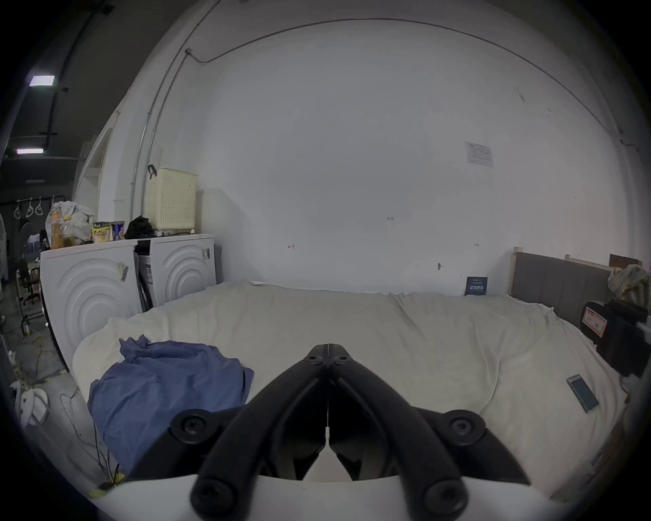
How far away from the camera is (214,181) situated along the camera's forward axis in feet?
4.520

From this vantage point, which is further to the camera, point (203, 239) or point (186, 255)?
point (203, 239)

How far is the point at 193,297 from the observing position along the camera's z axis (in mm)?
852

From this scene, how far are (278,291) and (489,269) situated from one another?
139.5 centimetres

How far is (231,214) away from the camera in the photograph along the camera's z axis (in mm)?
1373

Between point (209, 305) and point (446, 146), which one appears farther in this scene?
point (446, 146)

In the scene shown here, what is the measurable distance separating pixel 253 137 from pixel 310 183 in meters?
0.656

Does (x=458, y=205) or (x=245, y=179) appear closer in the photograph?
(x=458, y=205)

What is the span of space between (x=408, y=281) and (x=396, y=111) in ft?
3.812

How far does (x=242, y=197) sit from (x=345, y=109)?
1001mm

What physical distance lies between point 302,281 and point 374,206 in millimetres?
685

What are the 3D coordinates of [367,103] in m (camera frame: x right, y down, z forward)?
(0.287, -1.105, 1.042)

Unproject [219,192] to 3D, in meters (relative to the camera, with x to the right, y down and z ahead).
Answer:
(-0.878, -0.569, 1.376)

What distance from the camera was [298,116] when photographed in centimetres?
116.2

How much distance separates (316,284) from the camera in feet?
4.217

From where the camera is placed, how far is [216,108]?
1.295 meters

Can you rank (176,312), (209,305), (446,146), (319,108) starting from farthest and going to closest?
1. (319,108)
2. (446,146)
3. (209,305)
4. (176,312)

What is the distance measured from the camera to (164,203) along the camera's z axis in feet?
3.289

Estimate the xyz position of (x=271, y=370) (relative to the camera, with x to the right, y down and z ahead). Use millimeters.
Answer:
(-138, 278, 428)

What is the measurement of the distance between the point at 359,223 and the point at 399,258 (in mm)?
332

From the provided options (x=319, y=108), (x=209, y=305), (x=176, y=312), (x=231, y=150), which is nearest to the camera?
(x=176, y=312)

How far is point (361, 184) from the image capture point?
1.141 metres

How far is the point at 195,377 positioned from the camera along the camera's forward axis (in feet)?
1.119
